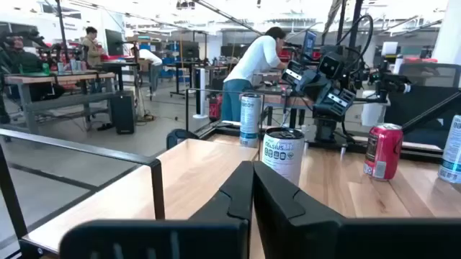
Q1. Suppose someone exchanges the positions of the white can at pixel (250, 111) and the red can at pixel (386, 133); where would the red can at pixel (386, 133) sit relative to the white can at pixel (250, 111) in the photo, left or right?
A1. left

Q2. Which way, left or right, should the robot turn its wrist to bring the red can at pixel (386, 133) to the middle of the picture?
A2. right

